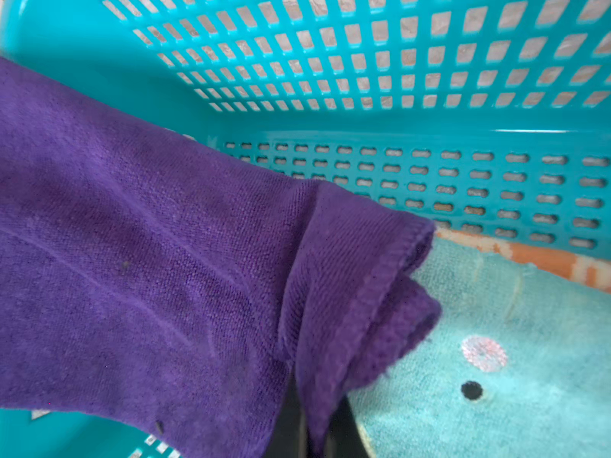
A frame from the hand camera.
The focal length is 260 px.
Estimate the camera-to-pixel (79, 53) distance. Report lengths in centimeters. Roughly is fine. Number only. 14
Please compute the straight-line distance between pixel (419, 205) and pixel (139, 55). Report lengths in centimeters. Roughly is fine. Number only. 18
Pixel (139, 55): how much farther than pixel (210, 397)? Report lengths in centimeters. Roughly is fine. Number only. 2
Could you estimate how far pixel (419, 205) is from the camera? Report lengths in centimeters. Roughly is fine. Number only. 15
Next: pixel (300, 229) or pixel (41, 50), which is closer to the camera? pixel (300, 229)
